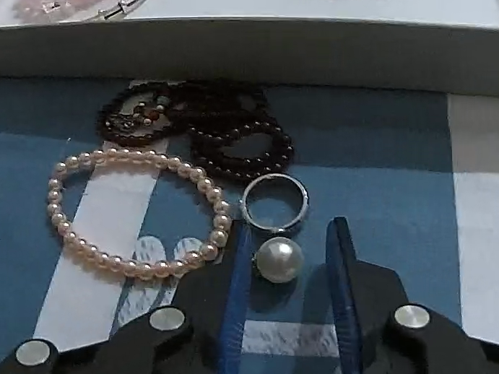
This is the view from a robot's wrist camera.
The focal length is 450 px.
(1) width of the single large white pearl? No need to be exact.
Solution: 14mm
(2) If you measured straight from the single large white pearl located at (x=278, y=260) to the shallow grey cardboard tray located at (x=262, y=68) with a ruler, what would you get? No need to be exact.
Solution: 75mm
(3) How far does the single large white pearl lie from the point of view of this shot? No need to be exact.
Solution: 118mm
